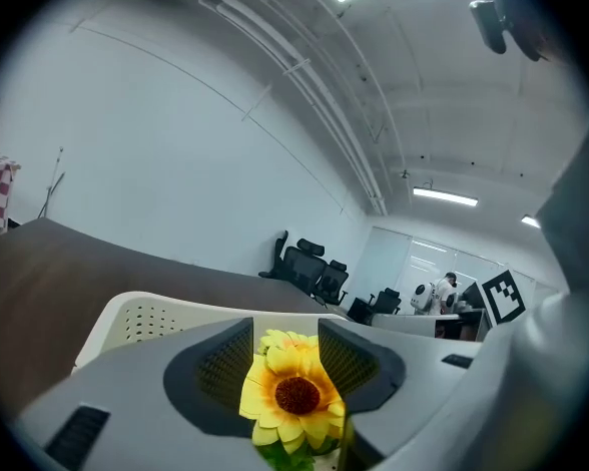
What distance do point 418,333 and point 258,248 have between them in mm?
1948

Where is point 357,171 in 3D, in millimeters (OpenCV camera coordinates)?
(1125, -1148, 2523)

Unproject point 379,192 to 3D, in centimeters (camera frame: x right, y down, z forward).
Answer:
(171.1, -87.2, 280.9)

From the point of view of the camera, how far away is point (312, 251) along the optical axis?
1.77m

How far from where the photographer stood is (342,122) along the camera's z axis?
1671mm

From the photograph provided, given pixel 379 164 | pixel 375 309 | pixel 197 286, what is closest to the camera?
pixel 197 286

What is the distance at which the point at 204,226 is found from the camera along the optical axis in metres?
1.47

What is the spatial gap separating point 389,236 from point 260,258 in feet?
10.30

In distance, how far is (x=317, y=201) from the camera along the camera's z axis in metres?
2.50

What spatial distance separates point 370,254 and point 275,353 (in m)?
3.97

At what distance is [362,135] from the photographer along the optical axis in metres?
2.58

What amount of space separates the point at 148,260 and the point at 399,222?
429.2cm

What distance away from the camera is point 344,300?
3536 mm

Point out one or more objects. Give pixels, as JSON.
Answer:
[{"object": "flower", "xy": [295, 393]}]

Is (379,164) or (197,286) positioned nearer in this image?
(197,286)

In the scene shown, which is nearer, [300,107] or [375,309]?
[300,107]

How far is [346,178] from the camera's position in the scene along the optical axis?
116.68 inches

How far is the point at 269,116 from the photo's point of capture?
5.263ft
